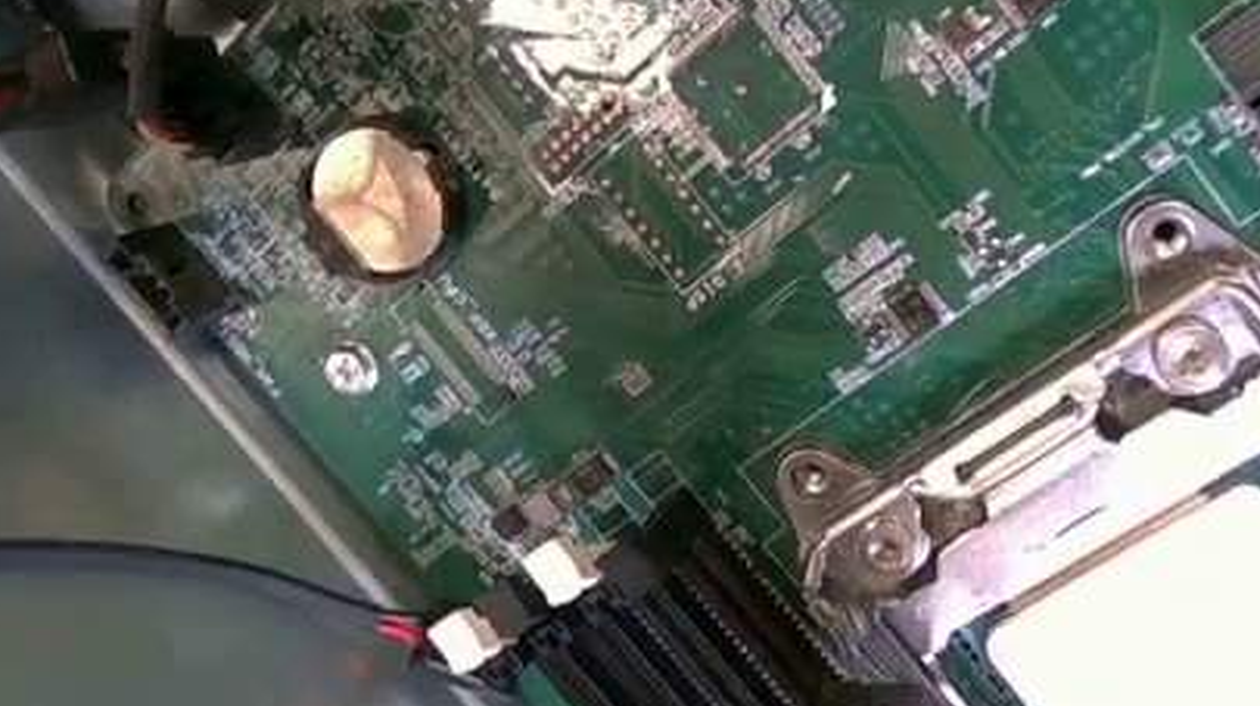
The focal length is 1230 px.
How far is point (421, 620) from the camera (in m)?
0.179
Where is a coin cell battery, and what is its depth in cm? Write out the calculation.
Pixel: (384, 197)
Edges: (335, 134), (434, 258)
Span in the image = sqrt((434 - 335)**2 + (258 - 134)**2) = 159 px
Physical span ~ 2.1 cm
Distance from the camera = focal length * physical span / span in the image = 1230 * 2.1 / 159 = 16.2 cm
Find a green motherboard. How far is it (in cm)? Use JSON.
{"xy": [804, 132], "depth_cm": 15.4}
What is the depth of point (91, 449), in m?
0.162
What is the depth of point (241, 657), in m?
0.162
